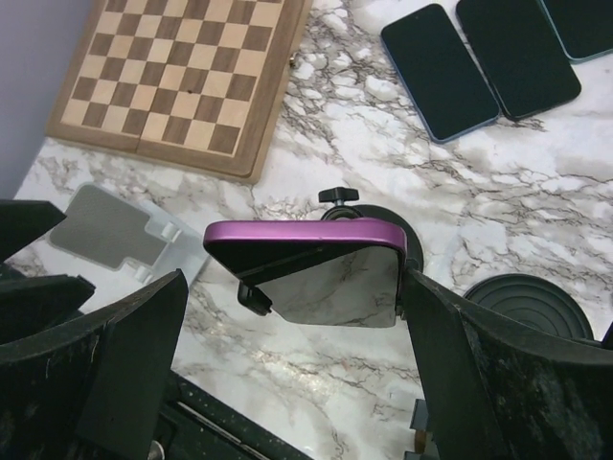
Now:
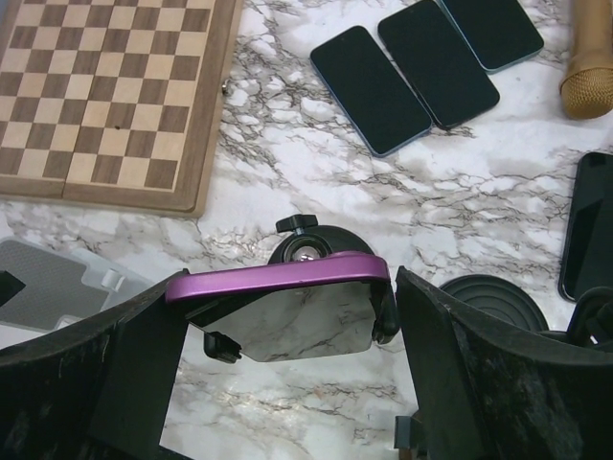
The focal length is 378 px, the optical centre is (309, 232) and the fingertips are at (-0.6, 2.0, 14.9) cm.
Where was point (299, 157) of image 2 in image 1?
[356, 135]
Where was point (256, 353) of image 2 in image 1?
[292, 318]
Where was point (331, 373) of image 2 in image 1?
[360, 348]
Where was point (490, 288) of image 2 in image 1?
[536, 290]
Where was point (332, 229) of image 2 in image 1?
[379, 209]
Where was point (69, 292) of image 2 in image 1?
[133, 237]
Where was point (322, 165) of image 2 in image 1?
[378, 145]
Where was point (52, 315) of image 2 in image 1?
[118, 256]
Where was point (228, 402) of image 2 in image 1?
[260, 359]
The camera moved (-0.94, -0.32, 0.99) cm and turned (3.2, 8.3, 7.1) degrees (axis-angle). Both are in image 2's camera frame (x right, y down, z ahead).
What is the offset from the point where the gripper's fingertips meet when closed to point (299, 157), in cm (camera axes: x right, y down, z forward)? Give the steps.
In image 1: (356, 135)
Lens distortion: small
With the camera's turn undone = (356, 135) rotated by (-3.2, -8.3, -7.1) degrees = (290, 156)
Disparity in x = 290 - 299 = -9 px, too small to triangulate
Depth ≈ 39.7 cm
Right of the camera = (x - centre x) · depth / focal length = (299 - 309) · 39.7 / 378 = -1.1 cm
Down from the camera = (y - centre y) · depth / focal length = (157 - 232) · 39.7 / 378 = -7.9 cm
From the fingertips = (right, down, depth) - fingertips = (-1.1, -7.9, 39.7) - (-0.6, 2.0, 14.9) = (-0.5, -9.9, 24.8) cm
Between the fingers? no
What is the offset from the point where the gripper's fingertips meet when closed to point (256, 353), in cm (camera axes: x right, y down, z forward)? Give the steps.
In image 1: (292, 318)
Lens distortion: small
With the camera's turn undone = (292, 318) rotated by (-3.2, -8.3, -7.1) degrees = (248, 347)
Disparity in x = 248 - 256 = -8 px, too small to triangulate
Depth ≈ 20.3 cm
Right of the camera = (x - centre x) · depth / focal length = (256 - 309) · 20.3 / 378 = -2.8 cm
Down from the camera = (y - centre y) · depth / focal length = (353 - 232) · 20.3 / 378 = 6.5 cm
From the fingertips = (right, down, depth) - fingertips = (-2.8, 6.5, 20.3) - (-0.6, 2.0, 14.9) = (-2.2, 4.5, 5.4) cm
Between the fingers? no
